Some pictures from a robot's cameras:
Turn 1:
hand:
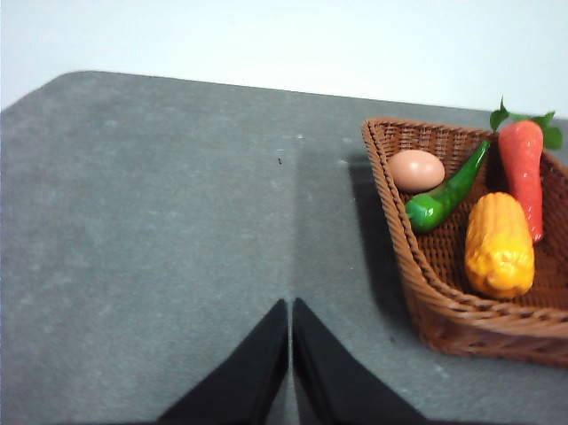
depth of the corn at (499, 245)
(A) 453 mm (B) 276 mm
B
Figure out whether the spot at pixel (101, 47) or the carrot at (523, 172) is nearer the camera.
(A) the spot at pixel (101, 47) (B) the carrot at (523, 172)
B
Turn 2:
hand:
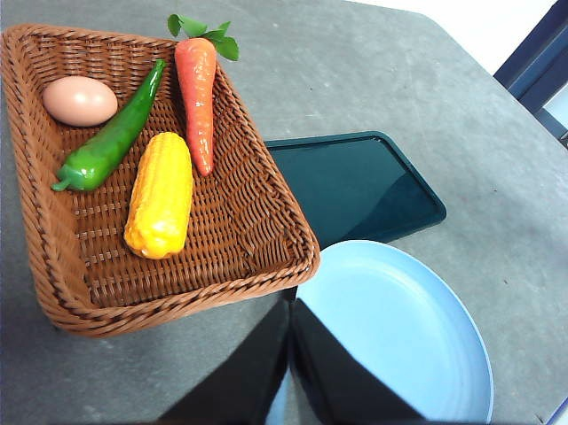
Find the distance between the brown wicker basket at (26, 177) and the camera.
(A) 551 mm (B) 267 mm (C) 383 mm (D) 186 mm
B
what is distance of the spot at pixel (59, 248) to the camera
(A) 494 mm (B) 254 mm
B
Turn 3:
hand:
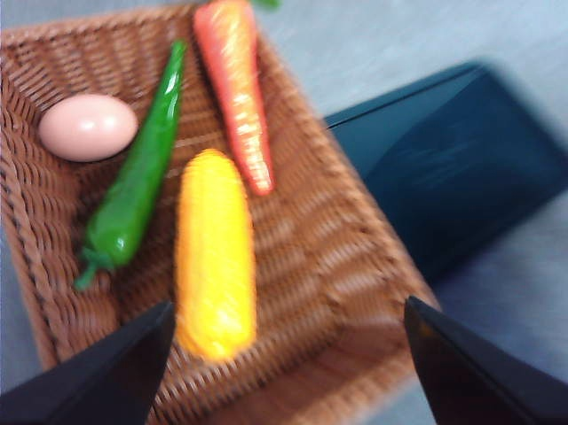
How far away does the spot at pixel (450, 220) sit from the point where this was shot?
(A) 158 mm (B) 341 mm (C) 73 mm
B
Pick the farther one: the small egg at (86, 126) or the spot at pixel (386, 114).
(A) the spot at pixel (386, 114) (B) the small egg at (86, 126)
A
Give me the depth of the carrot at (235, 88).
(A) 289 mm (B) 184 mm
A
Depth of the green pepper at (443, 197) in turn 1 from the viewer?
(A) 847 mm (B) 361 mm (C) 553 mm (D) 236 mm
B
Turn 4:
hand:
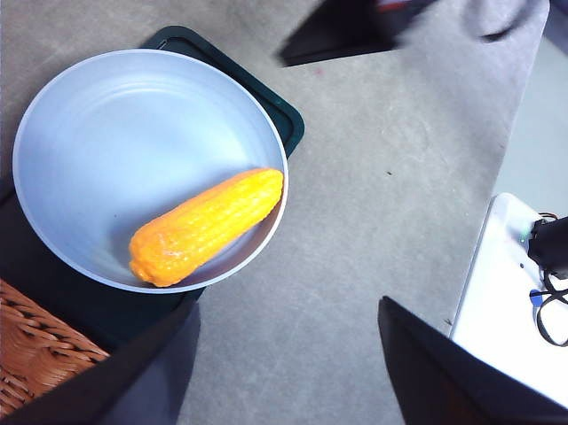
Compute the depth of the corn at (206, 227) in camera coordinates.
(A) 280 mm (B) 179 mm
A
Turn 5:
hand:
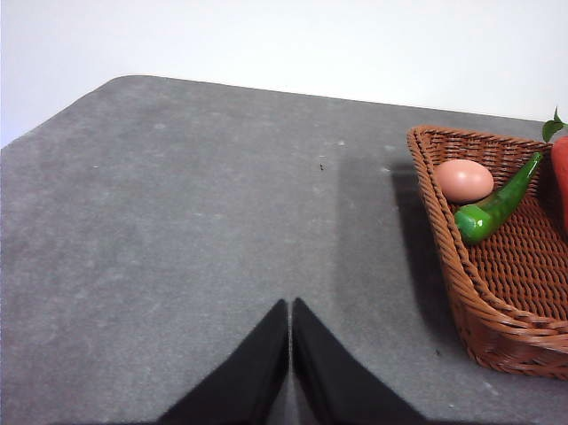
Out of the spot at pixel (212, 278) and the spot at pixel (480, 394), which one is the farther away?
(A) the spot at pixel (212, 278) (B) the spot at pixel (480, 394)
A
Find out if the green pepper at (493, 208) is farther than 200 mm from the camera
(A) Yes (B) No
A
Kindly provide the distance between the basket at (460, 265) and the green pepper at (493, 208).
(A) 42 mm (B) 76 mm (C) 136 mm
C
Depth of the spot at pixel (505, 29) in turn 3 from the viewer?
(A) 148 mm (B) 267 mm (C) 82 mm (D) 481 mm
D
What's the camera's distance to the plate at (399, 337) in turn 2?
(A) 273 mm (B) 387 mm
B
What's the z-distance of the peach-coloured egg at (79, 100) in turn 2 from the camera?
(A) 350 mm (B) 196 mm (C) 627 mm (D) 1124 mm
A
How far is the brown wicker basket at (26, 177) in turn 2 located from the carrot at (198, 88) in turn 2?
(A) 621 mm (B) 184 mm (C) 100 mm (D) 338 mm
B
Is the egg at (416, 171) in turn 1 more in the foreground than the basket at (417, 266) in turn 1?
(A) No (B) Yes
A
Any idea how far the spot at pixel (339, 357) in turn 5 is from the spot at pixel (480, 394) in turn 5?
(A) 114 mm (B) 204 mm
B
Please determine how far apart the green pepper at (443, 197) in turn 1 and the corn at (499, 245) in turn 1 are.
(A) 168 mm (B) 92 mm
B
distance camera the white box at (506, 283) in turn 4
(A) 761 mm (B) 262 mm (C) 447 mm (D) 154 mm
C
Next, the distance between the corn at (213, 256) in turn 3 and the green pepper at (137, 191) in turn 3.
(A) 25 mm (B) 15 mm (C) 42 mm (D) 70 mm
D
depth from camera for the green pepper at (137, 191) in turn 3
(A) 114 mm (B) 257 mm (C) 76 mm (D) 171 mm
B
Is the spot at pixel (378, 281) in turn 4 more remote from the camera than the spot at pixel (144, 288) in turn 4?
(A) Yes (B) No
A
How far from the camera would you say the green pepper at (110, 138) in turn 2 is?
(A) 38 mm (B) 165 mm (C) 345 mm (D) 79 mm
C
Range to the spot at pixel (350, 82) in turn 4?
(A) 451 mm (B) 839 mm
A
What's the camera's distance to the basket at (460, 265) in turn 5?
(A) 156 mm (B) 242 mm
B
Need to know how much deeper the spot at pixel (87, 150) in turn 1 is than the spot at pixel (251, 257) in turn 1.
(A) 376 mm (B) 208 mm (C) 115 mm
C
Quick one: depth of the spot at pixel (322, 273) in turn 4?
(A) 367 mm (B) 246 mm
A
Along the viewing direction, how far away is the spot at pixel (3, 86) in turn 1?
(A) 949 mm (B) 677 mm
B
